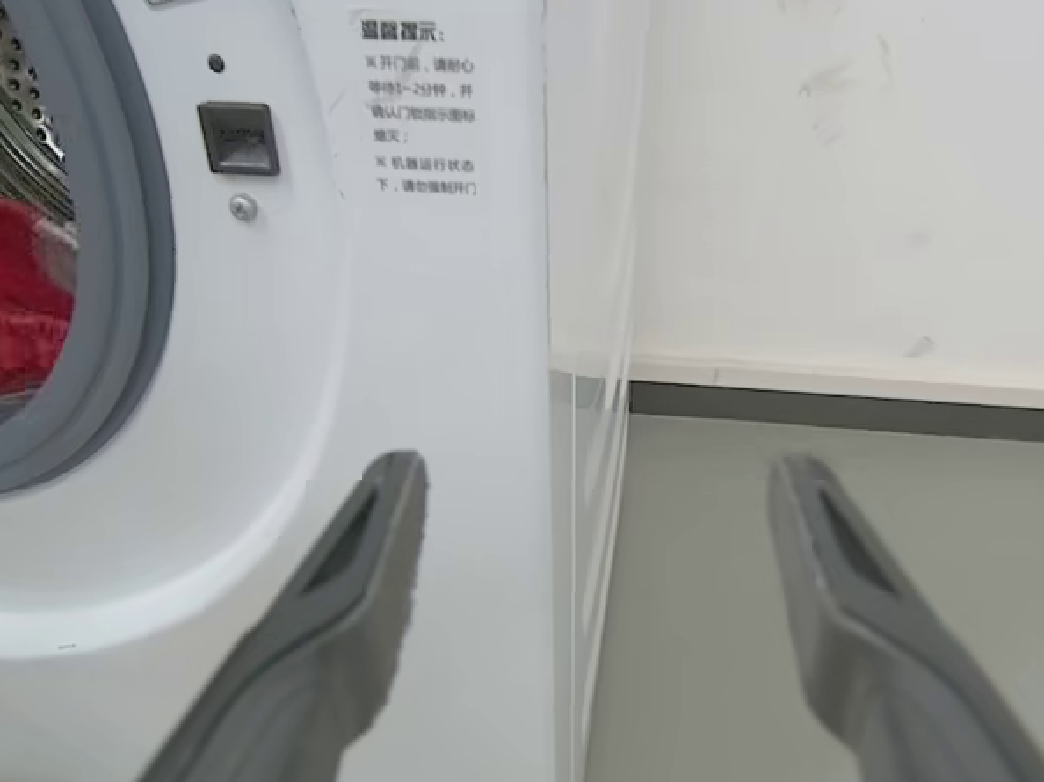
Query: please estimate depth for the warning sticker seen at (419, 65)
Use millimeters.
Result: 232mm
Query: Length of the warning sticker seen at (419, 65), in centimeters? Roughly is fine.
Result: 5cm
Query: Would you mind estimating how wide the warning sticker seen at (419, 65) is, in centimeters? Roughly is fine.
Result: 3cm
